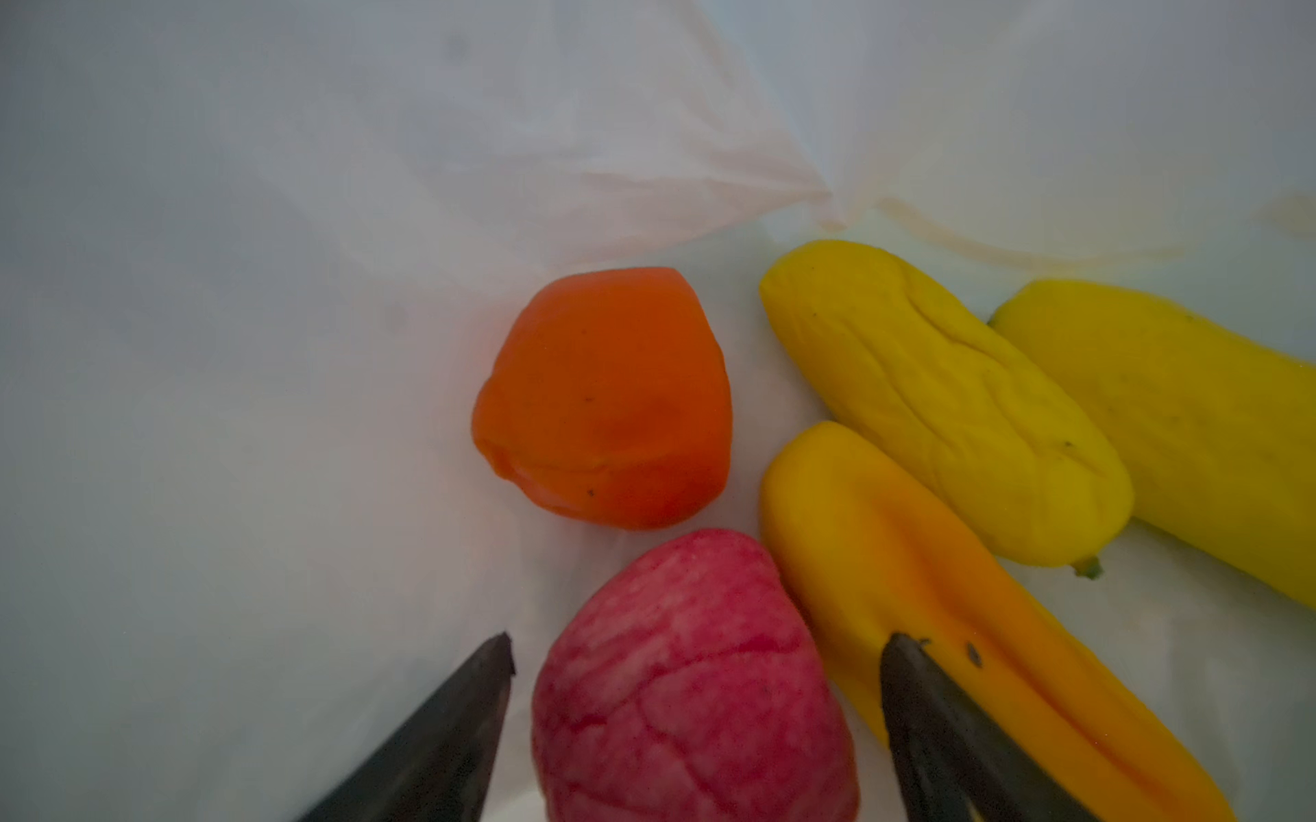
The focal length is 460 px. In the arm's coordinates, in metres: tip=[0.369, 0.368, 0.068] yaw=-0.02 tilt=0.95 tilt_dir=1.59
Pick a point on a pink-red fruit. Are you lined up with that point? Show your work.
Pink-red fruit: at (690, 683)
Going straight down, the gripper lands at: (689, 659)
Offset right in the picture ≈ 0.000 m
Offset up in the picture ≈ -0.004 m
Picture right, in the arm's axes = (cos(yaw), sin(yaw)) = (cos(-0.02), sin(-0.02)) = (1.000, -0.020)
Picture up, in the arm's axes = (-sin(yaw), cos(yaw)) = (0.020, 1.000)
Move = offset right × picture right + offset up × picture up = 0.000 × (1.000, -0.020) + (-0.004) × (0.020, 1.000) = (0.000, -0.004) m
Target = tip + move = (0.369, 0.368) + (0.000, -0.004) = (0.369, 0.364) m
Length of the move = √(0.000² + (-0.004)²) = 0.004 m
Lined up (within 0.02 m)? 0.004 < 0.02, so yes
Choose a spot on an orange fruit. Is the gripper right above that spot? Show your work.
Orange fruit: at (604, 399)
Going straight down, the gripper lands at: (689, 659)
Offset right in the picture ≈ -0.021 m
Offset up in the picture ≈ 0.056 m
Picture right, in the arm's axes = (cos(yaw), sin(yaw)) = (cos(-0.02), sin(-0.02)) = (1.000, -0.020)
Picture up, in the arm's axes = (-sin(yaw), cos(yaw)) = (0.020, 1.000)
Move = offset right × picture right + offset up × picture up = -0.021 × (1.000, -0.020) + 0.056 × (0.020, 1.000) = (-0.020, 0.056) m
Target = tip + move = (0.369, 0.368) + (-0.020, 0.056) = (0.349, 0.424) m
Length of the move = √((-0.020)² + 0.056²) = 0.059 m
Lined up (within 0.02 m)? 0.059 ≥ 0.02, so no
